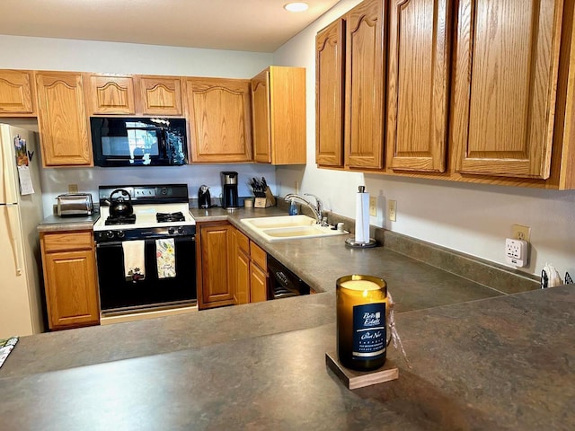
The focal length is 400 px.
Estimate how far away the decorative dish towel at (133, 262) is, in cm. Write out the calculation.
Edges: (133, 240), (135, 280)
True size ≈ 30.8 cm
Apparent size = √((135 - 133)² + (280 - 240)²) = 40 px
Distance = focal length · true size / apparent size = 400 · 30.8 / 40 = 308.0 cm
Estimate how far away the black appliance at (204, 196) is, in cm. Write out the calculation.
Edges: (203, 184), (204, 208)
True size ≈ 22.4 cm
Apparent size = √((204 - 203)² + (208 - 184)²) = 24 px
Distance = focal length · true size / apparent size = 400 · 22.4 / 24 = 373.3 cm
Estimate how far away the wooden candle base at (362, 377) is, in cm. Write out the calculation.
Edges: (326, 365), (398, 375)
True size ≈ 13.2 cm
Apparent size = √((398 - 326)² + (375 - 365)²) = 73 px
Distance = focal length · true size / apparent size = 400 · 13.2 / 73 = 72.3 cm
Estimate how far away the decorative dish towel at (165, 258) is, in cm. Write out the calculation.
Edges: (165, 238), (167, 278)
True size ≈ 31.1 cm
Apparent size = √((167 - 165)² + (278 - 238)²) = 40 px
Distance = focal length · true size / apparent size = 400 · 31.1 / 40 = 311.0 cm
